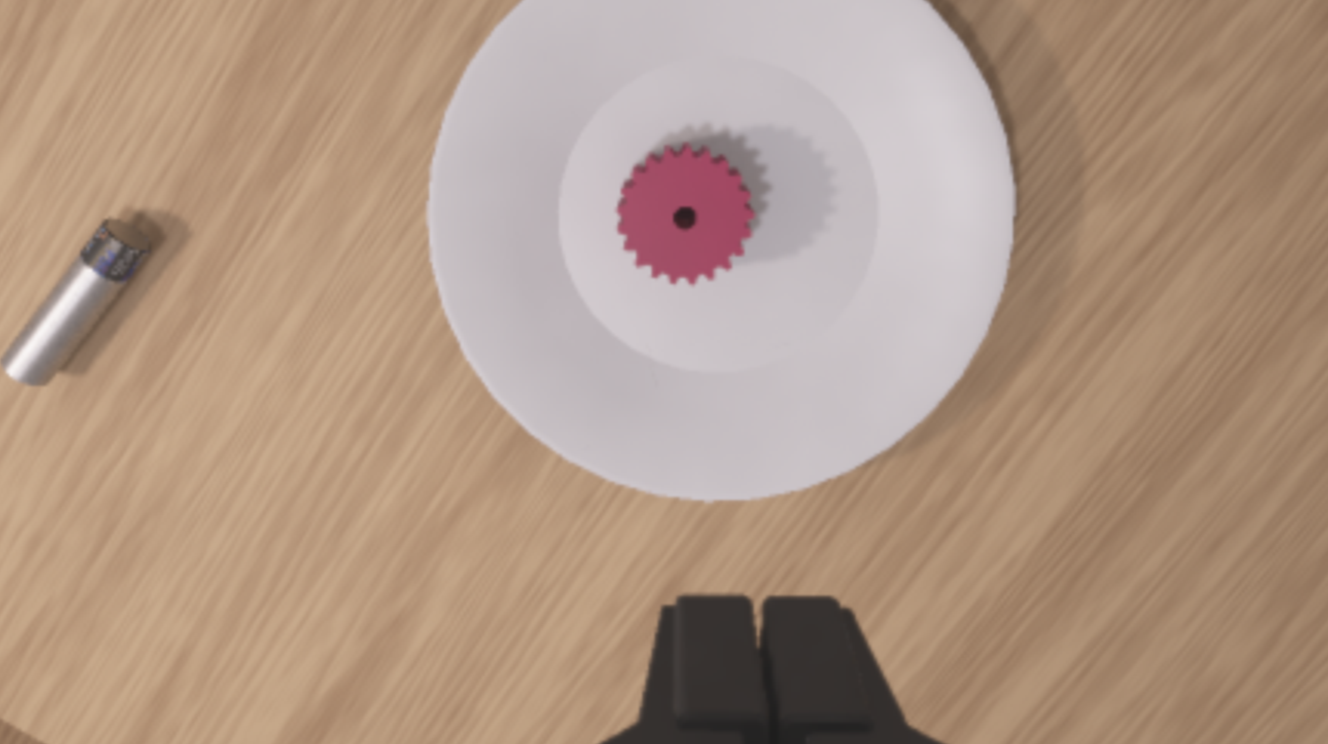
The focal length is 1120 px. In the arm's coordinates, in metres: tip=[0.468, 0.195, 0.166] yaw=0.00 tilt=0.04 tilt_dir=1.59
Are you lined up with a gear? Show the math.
Gear: pixel (684, 236)
Where the gripper would land: (694, 237)
Gap right in the image ~ -0.004 m
Gap up in the image ~ 0.001 m
Image right, in the arm's axes = (cos(yaw), sin(yaw)) = (cos(0.00), sin(0.00)) = (1.000, 0.000)
Image up, in the arm's axes = (-sin(yaw), cos(yaw)) = (0.000, 1.000)
Move = gap right * image right + gap up * image up = -0.004 * (1.000, 0.000) + 0.001 * (0.000, 1.000) = (-0.004, 0.001) m
Target = tip + move = (0.468, 0.195) + (-0.004, 0.001) = (0.464, 0.196) m
Distance to move = sqrt((-0.004)**2 + 0.001**2) = 0.004 m
Lined up (within 0.02 m)? 0.004 < 0.02, so yes
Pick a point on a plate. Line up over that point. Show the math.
Plate: pixel (823, 165)
Where the gripper would land: (694, 237)
Gap right in the image ~ 0.045 m
Gap up in the image ~ 0.023 m
Image right, in the arm's axes = (cos(yaw), sin(yaw)) = (cos(0.00), sin(0.00)) = (1.000, 0.000)
Image up, in the arm's axes = (-sin(yaw), cos(yaw)) = (0.000, 1.000)
Move = gap right * image right + gap up * image up = 0.045 * (1.000, 0.000) + 0.023 * (0.000, 1.000) = (0.045, 0.023) m
Target = tip + move = (0.468, 0.195) + (0.045, 0.023) = (0.513, 0.218) m
Distance to move = sqrt(0.045**2 + 0.023**2) = 0.051 m
Lined up to begin with (within 0.02 m)? 0.051 >= 0.02, so no
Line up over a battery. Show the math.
Battery: pixel (75, 304)
Where the gripper would land: (694, 237)
Gap right in the image ~ -0.215 m
Gap up in the image ~ -0.027 m
Image right, in the arm's axes = (cos(yaw), sin(yaw)) = (cos(0.00), sin(0.00)) = (1.000, 0.000)
Image up, in the arm's axes = (-sin(yaw), cos(yaw)) = (0.000, 1.000)
Move = gap right * image right + gap up * image up = -0.215 * (1.000, 0.000) + (-0.027) * (0.000, 1.000) = (-0.215, -0.027) m
Target = tip + move = (0.468, 0.195) + (-0.215, -0.027) = (0.253, 0.168) m
Distance to move = sqrt((-0.215)**2 + (-0.027)**2) = 0.217 m
Lined up to begin with (within 0.02 m)? 0.217 >= 0.02, so no
